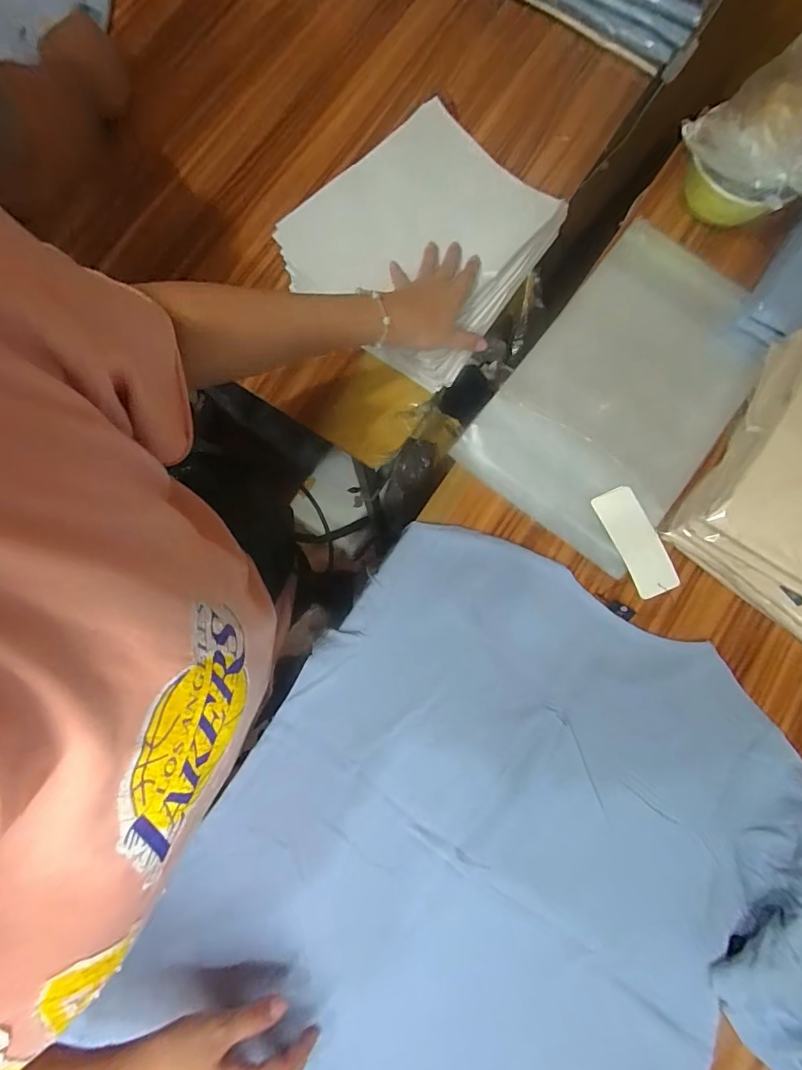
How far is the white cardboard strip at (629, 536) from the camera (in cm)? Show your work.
Opposite edges: (609, 490), (664, 594)
True span: about 12.7 cm
Span in pixels = sqrt((664 - 609)^2 + (594 - 490)^2) = 118 px
Focal length: about 470 px
Distance from the camera = focal length * true span / span in pixels = 470 * 12.7 / 118 = 50.6 cm
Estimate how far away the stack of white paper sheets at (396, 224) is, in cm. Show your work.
Opposite edges: (440, 99), (290, 290)
True span: about 27.6 cm
Span in pixels = sqrt((440 - 290)^2 + (290 - 99)^2) = 243 px
Distance from the camera = focal length * true span / span in pixels = 470 * 27.6 / 243 = 53.4 cm
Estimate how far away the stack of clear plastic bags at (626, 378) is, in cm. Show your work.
Opposite edges: (718, 273), (536, 522)
True span: about 35.0 cm
Span in pixels = sqrt((718 - 536)^2 + (522 - 273)^2) = 308 px
Distance from the camera = focal length * true span / span in pixels = 470 * 35.0 / 308 = 53.4 cm
